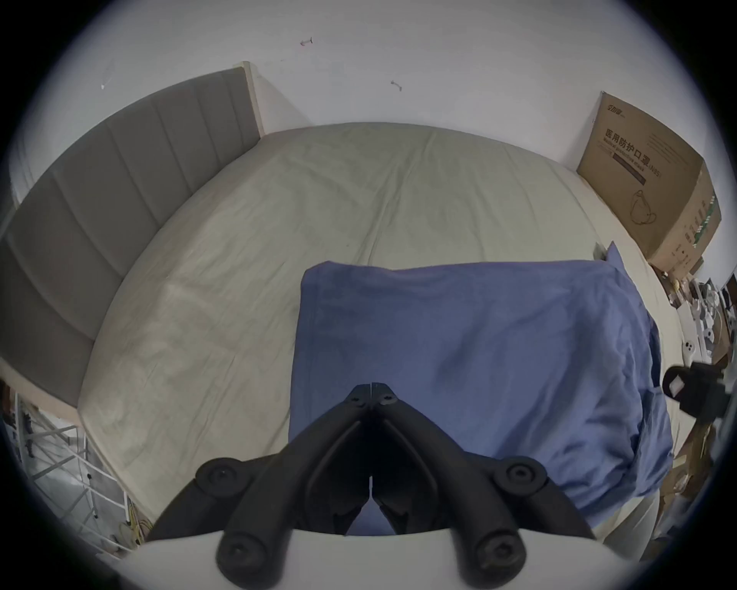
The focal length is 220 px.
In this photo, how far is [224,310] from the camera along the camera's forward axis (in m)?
0.229

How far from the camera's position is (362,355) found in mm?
197

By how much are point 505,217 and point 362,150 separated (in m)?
0.382

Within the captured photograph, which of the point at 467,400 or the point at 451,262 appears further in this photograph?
the point at 451,262

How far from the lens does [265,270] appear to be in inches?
10.26

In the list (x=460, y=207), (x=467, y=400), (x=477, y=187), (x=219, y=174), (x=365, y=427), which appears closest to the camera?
(x=365, y=427)

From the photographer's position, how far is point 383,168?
41.1 centimetres

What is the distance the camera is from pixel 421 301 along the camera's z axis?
22.8 centimetres

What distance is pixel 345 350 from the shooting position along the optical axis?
0.200m

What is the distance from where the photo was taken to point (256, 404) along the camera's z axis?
0.171 m

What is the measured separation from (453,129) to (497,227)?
0.679 m

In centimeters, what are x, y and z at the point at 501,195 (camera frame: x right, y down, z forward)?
(27.2, -20.7, 36.4)

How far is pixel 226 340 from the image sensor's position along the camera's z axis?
20.8 centimetres

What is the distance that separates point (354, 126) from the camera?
0.645 metres

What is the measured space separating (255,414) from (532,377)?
0.911 feet

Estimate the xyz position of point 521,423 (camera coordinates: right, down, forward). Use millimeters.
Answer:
(145, 122, 152)

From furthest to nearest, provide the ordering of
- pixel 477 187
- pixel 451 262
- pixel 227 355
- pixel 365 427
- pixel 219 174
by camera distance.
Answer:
pixel 219 174 > pixel 477 187 > pixel 451 262 > pixel 227 355 > pixel 365 427

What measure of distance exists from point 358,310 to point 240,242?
22.4cm

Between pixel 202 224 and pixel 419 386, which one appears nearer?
pixel 419 386

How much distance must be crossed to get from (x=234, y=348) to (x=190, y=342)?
0.074 meters

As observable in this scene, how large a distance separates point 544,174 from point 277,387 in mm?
869

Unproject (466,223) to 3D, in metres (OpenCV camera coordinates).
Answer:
(0.151, -0.112, 0.305)

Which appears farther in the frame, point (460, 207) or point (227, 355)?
point (460, 207)
